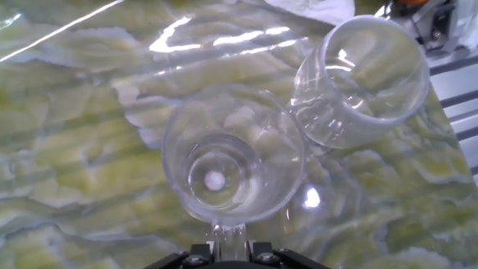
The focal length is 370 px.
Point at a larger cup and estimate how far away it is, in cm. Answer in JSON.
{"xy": [363, 78], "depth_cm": 34.0}
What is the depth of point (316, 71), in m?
0.261
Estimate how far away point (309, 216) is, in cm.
35.8
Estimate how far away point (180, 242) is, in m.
0.331
